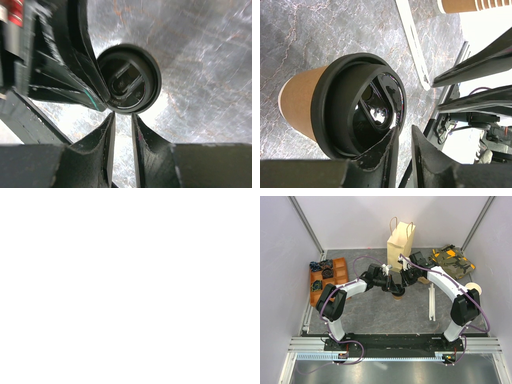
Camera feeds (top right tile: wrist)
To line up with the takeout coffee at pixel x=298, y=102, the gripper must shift left.
